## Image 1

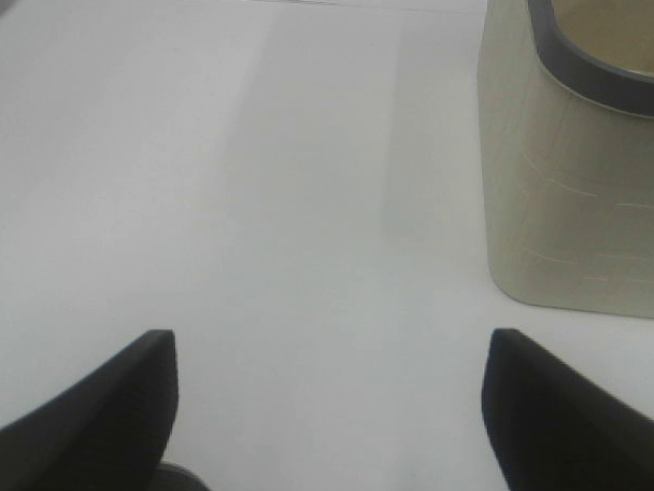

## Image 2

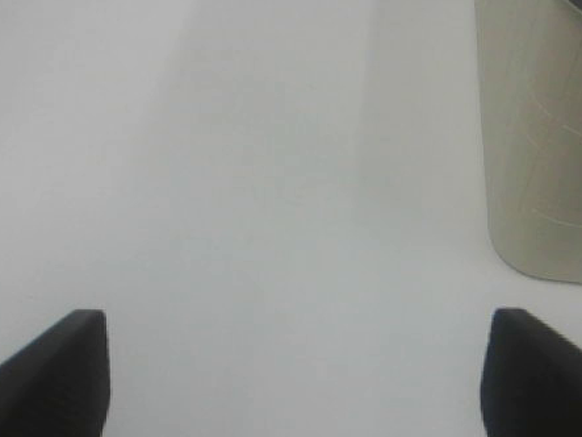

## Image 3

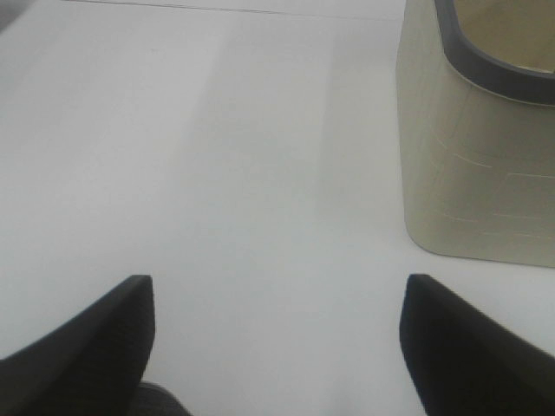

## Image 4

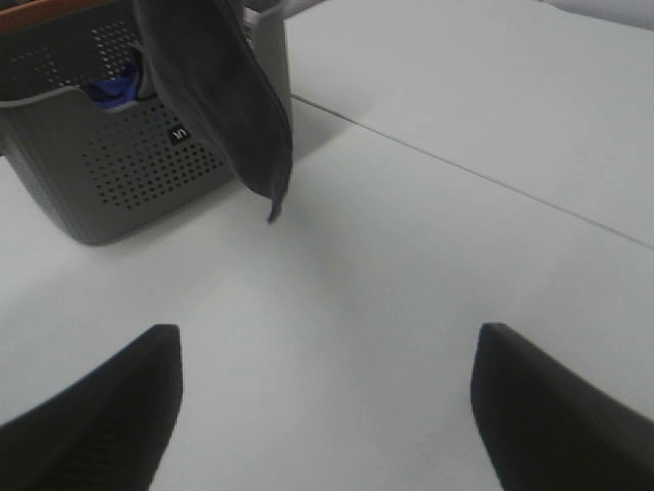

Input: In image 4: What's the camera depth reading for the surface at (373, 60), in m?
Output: The surface at (373, 60) sits about 0.876 m away.
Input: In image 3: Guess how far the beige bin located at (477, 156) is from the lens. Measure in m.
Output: 0.289 m, roughly.
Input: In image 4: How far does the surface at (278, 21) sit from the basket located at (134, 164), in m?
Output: About 0.216 m, straight-line.
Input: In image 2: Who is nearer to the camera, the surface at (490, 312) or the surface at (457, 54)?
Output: The surface at (490, 312), I think.
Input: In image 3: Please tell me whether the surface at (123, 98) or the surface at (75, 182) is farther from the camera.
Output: Farther: the surface at (123, 98)
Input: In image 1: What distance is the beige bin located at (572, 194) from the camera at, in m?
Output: 0.296 m.
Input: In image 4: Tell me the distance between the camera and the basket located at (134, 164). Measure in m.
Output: Roughly 0.524 m from the viewpoint.
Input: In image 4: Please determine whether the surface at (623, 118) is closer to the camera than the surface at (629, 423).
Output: No
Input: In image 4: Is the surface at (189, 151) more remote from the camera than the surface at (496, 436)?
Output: Yes
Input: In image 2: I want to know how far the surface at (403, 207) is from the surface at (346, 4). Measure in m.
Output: Around 0.219 m, point to point.
